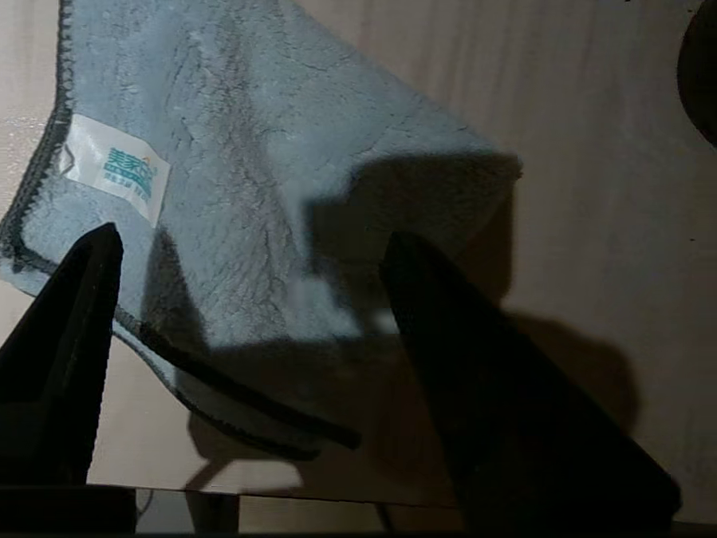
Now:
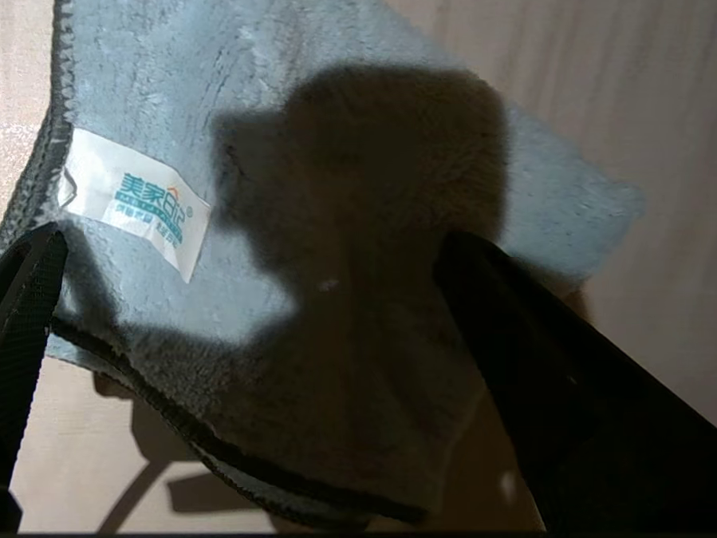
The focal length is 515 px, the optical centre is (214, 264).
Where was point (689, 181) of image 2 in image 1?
[585, 160]
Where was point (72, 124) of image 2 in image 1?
[72, 110]
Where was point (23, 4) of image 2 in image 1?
[41, 26]
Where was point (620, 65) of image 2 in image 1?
[516, 64]
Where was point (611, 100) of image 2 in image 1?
[511, 93]
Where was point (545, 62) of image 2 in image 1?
[453, 63]
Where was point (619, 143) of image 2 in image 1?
[521, 128]
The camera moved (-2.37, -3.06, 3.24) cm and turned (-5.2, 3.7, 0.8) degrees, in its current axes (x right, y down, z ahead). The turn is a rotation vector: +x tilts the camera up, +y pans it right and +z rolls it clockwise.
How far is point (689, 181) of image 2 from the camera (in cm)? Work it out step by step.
Same point in image 1: (585, 160)
Lens distortion: too large to triangulate
Estimated depth: about 15.3 cm
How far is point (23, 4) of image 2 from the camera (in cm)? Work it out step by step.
Same point in image 1: (41, 26)
Lens distortion: small
Without the rotation = (41, 26) rotated by (5.2, -3.7, -0.8) degrees = (-10, -38)
Parallax in y = -38 - 4 = -42 px
Pixels from centre = -38 - 264 = -302 px
Depth = (focal length * move down - pixels from centre * move ahead) / parallax = (515 * (-3.06) - (-302) * 3.24) / (-42) = (-1575.9 - (-978.48)) / (-42) = -597.42 / (-42) = 14.2 cm
